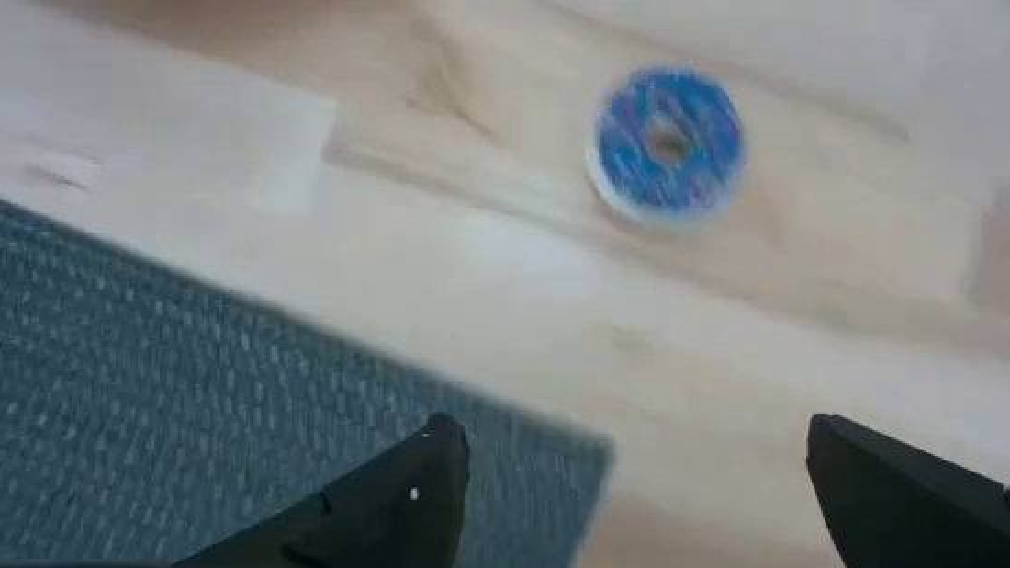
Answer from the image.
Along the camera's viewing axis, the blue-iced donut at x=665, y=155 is 0.181 m out.
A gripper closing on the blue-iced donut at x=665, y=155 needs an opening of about 0.045 m.
